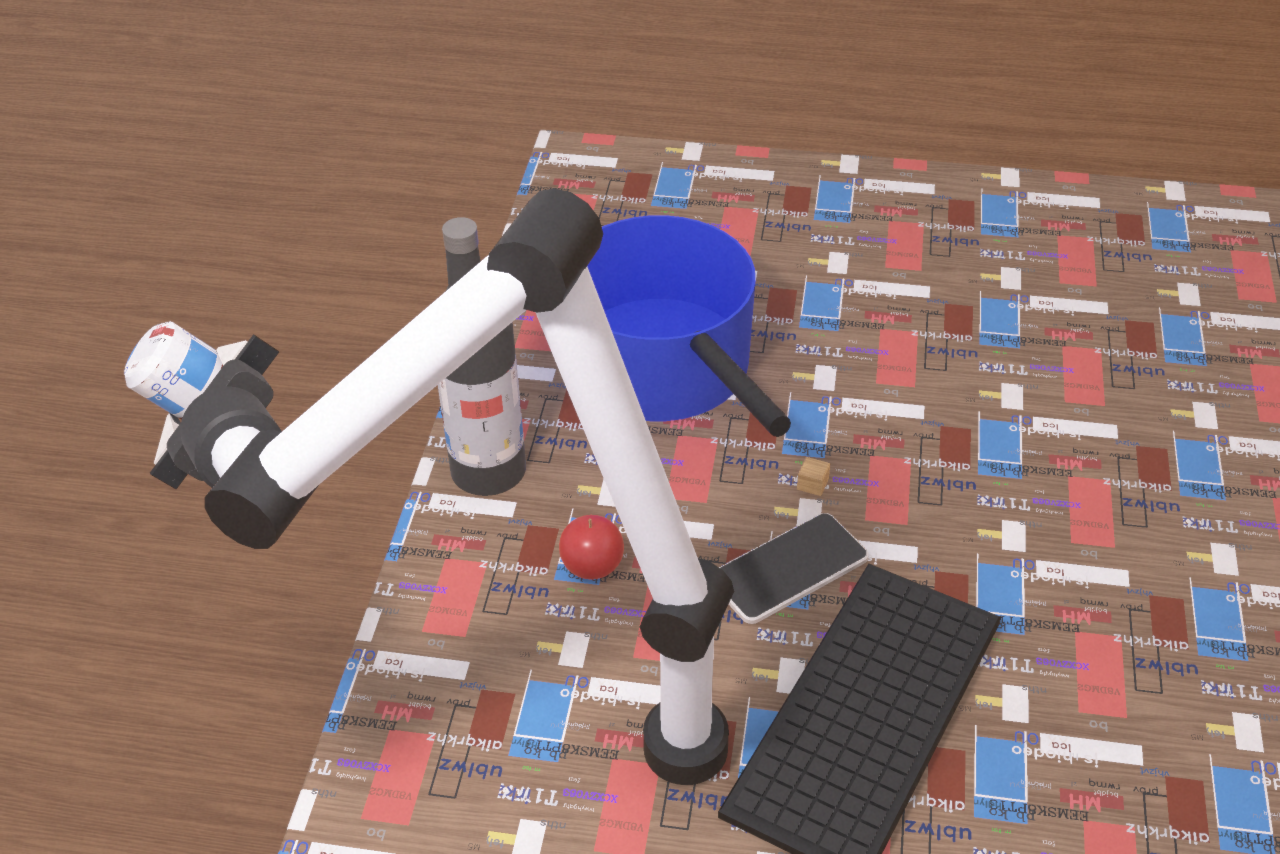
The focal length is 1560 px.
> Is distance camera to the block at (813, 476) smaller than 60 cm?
No
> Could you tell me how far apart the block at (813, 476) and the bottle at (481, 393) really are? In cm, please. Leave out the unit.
33
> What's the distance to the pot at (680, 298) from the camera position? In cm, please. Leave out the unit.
173
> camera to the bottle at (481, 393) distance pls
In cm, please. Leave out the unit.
144
